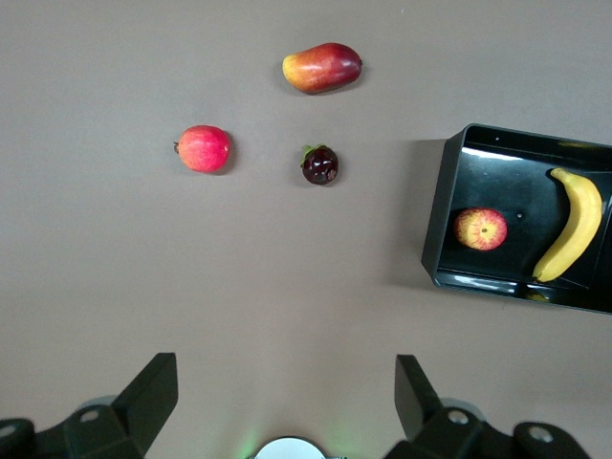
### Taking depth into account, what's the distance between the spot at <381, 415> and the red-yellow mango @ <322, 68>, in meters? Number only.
0.622

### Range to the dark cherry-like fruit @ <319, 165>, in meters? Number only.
0.578

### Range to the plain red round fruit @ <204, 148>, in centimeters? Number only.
56.3

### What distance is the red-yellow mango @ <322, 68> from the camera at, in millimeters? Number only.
555

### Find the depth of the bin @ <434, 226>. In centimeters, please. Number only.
59.2

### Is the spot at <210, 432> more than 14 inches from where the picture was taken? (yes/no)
yes

